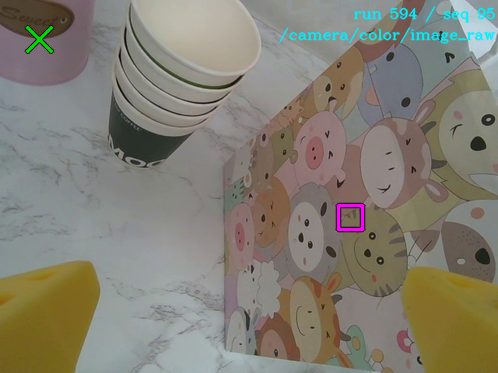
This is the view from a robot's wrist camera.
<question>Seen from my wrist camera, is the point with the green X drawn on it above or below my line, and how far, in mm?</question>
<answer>You need 55 millimetres up.</answer>
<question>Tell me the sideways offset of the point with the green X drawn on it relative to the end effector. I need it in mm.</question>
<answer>That's 179 millimetres to the left.</answer>
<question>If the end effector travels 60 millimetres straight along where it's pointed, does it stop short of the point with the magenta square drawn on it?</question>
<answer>Yes</answer>
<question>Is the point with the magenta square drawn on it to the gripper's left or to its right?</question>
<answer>Looks like right.</answer>
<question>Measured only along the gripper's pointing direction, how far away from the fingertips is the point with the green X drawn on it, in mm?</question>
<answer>Around 208 millimetres forward.</answer>
